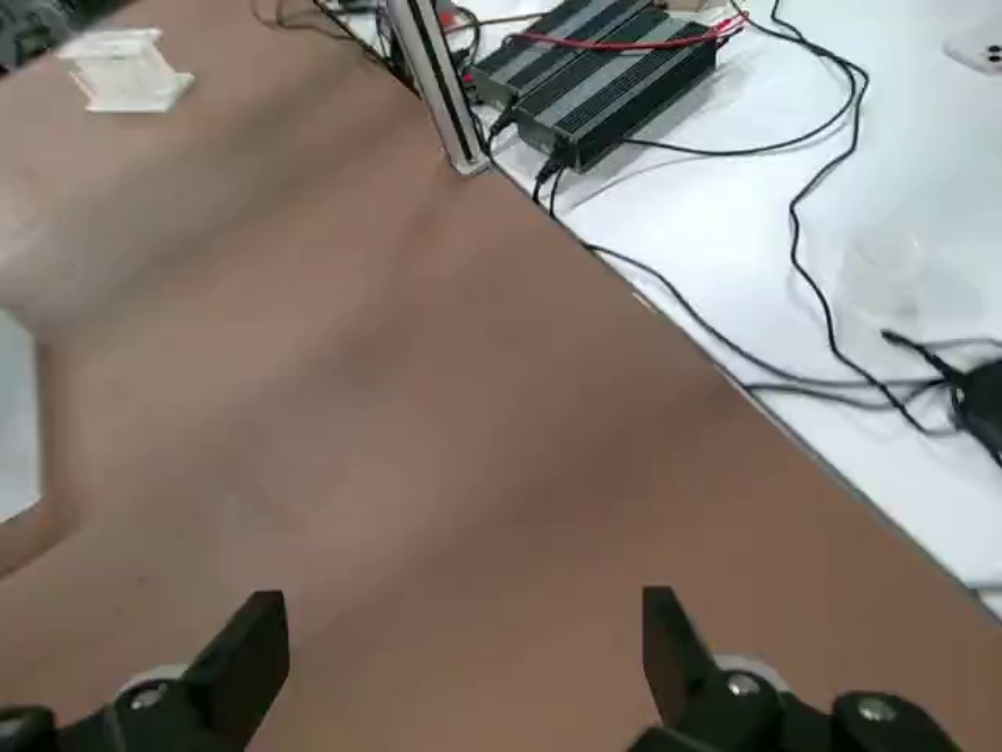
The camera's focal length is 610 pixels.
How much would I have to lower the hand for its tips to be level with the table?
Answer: The drop is 351 mm.
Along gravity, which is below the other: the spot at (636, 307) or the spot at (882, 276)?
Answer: It's the spot at (636, 307).
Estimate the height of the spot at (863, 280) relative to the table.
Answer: Its height is 33 mm.
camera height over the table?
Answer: The camera is at 505 mm.
